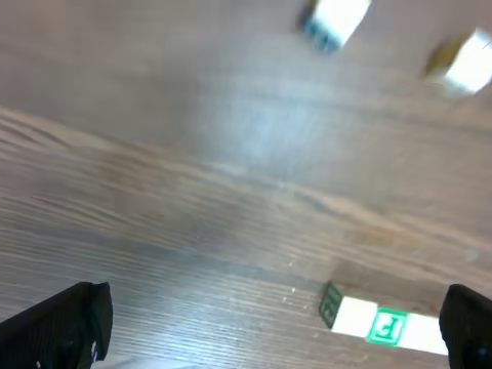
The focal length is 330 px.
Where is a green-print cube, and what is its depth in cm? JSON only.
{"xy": [391, 319], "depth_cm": 26.2}
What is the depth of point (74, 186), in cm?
23.4
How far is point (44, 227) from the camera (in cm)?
23.3
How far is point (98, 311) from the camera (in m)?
0.093
